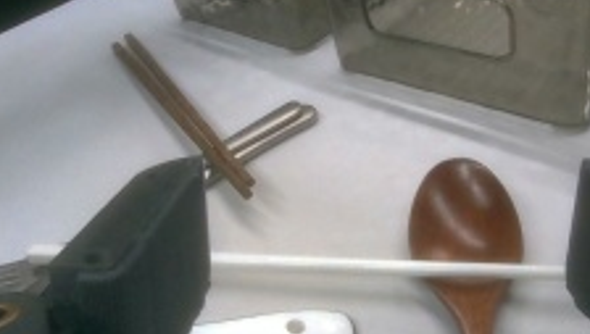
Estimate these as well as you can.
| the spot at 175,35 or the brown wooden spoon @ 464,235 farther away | The spot at 175,35. |
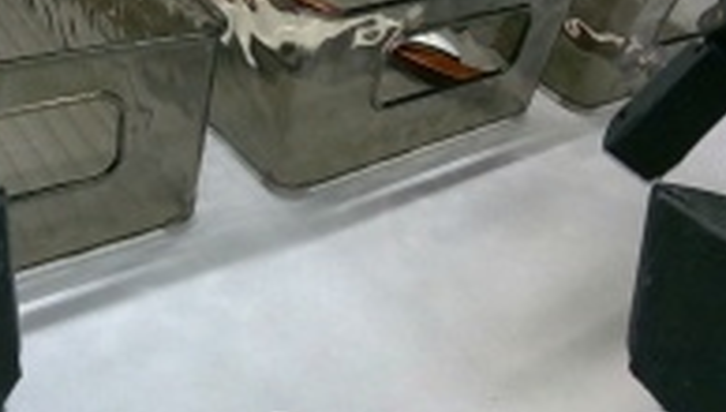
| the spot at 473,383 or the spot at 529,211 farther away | The spot at 529,211. |
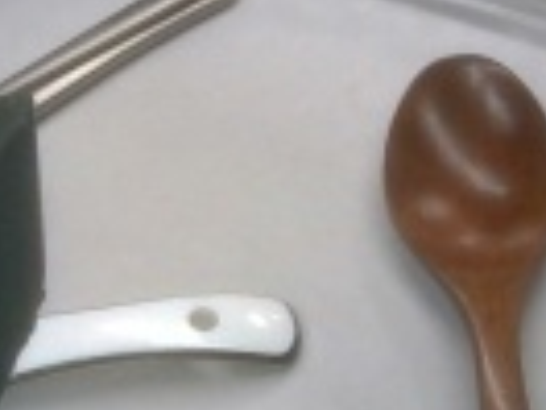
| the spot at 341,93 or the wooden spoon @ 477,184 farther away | The spot at 341,93. |
